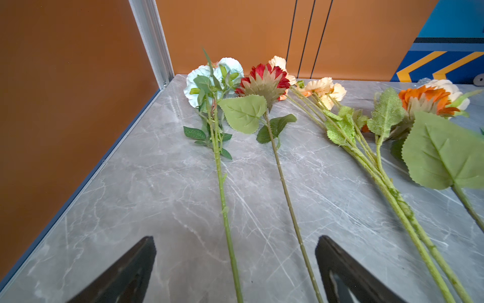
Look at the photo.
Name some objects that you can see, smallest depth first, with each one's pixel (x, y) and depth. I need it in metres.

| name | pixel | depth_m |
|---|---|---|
| red artificial flower | [267, 81] | 0.283 |
| white artificial flower | [203, 70] | 0.303 |
| white artificial flower | [232, 65] | 0.342 |
| white artificial flower | [280, 62] | 0.359 |

